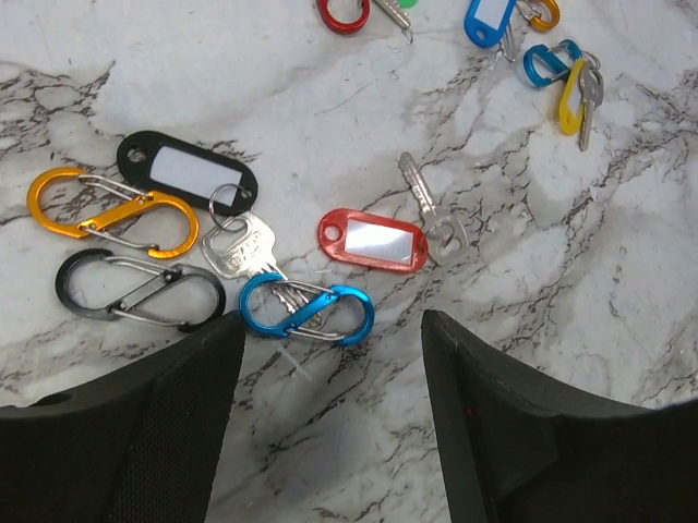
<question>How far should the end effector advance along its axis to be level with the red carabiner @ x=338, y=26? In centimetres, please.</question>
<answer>11.9 centimetres</answer>
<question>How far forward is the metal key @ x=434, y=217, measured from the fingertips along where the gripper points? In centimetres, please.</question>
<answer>5.8 centimetres</answer>
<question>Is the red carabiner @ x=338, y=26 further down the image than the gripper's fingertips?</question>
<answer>no</answer>
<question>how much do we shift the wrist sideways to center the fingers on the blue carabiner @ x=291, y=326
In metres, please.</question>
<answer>left: 0.015 metres</answer>
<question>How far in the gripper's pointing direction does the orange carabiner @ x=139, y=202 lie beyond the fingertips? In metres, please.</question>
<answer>0.027 metres</answer>
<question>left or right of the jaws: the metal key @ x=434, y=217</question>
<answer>right</answer>
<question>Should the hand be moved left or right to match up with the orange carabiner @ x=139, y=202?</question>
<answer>left</answer>
